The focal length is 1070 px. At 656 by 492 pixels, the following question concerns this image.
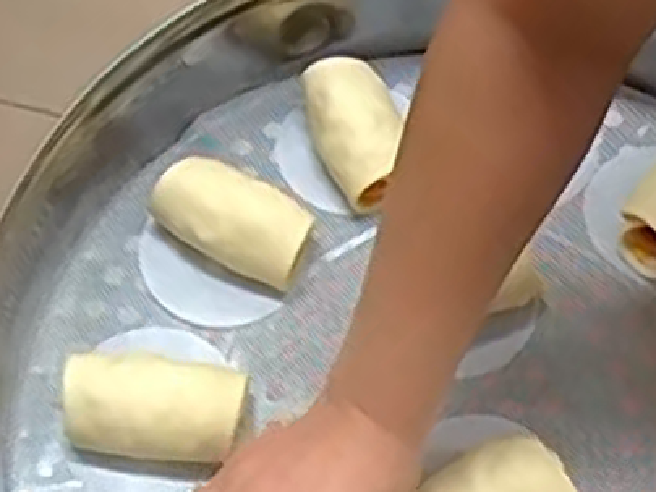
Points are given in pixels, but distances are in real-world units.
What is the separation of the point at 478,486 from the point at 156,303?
0.727 ft

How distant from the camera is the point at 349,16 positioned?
727 millimetres

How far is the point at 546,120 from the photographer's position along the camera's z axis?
1.415ft

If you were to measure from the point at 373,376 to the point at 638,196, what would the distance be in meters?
0.226

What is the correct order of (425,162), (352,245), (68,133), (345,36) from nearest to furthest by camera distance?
(425,162) < (68,133) < (352,245) < (345,36)

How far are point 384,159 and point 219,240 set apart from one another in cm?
10.8

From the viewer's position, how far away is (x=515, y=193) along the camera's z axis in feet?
1.474

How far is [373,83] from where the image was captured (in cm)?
67.5

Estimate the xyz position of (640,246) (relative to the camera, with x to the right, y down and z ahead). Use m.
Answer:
(0.184, 0.000, 0.625)

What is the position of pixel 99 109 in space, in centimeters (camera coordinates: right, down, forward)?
(-12.5, -7.5, 59.4)

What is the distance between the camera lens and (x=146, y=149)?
2.185 feet

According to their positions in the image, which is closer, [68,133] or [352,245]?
[68,133]

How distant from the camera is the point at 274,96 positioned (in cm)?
70.0

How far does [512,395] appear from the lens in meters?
0.606

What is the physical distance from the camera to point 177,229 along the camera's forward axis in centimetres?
63.3

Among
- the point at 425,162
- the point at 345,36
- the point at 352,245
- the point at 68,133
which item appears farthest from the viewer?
the point at 345,36

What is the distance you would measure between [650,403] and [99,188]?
1.126 ft

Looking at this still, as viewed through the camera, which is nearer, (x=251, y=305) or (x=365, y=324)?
(x=365, y=324)

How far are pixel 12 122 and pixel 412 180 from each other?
3.584ft

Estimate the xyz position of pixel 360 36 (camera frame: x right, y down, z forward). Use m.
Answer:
(0.022, -0.143, 0.730)

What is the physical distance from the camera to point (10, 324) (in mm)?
581

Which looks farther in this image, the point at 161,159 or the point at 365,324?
the point at 161,159

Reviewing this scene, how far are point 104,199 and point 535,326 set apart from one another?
0.268 meters
